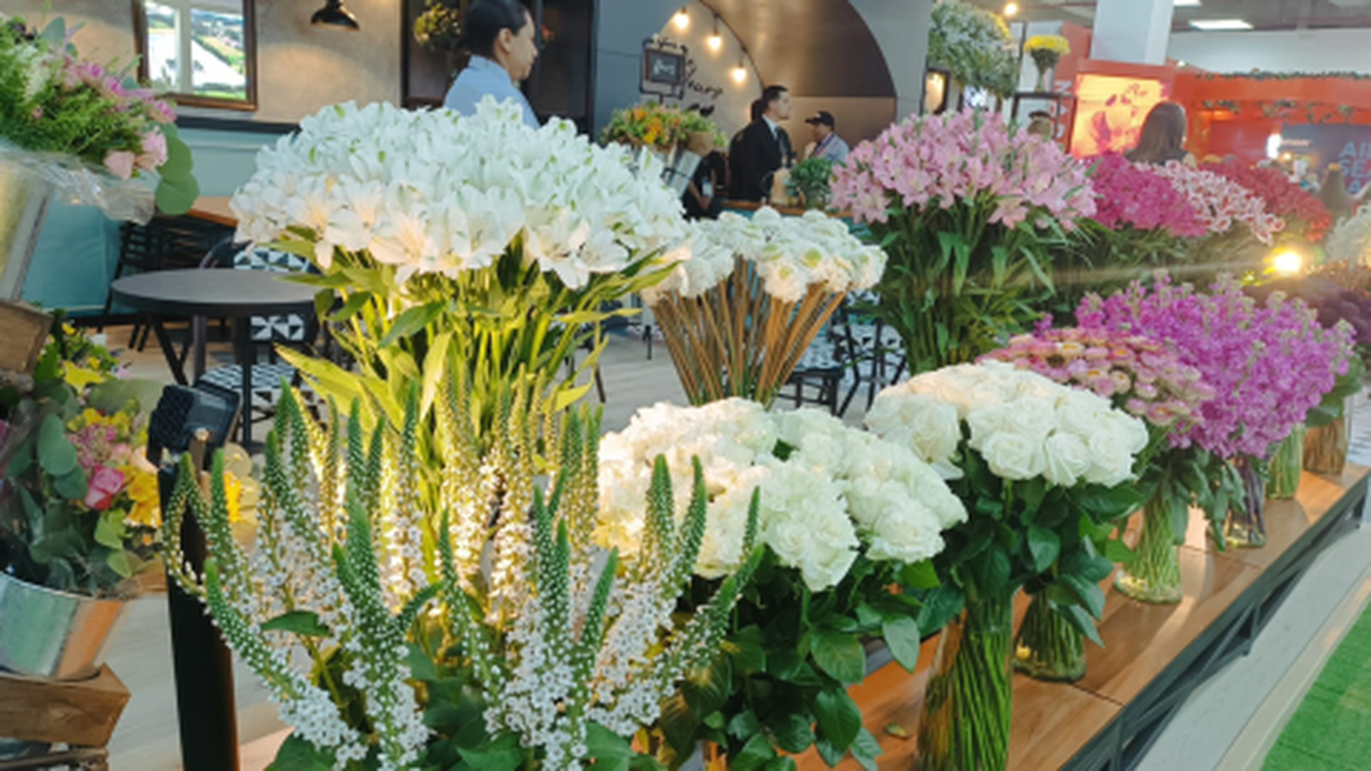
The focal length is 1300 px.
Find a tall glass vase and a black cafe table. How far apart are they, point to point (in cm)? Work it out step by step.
Tall glass vase: pixel (1155, 558), depth ≈ 251.2 cm
Black cafe table: pixel (212, 304), depth ≈ 425.6 cm
Gap in the image plane ≈ 253.0 cm
Depth gap = 425.6 − 251.2 = 174.4 cm
Total distance = √(gap in the image plane² + depth gap²) = √(253.0² + 174.4²) = 307.3 cm
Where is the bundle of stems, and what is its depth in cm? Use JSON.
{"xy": [741, 335], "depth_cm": 232.7}
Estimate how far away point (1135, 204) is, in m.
3.042
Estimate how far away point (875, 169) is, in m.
2.751
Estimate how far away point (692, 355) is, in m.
2.367
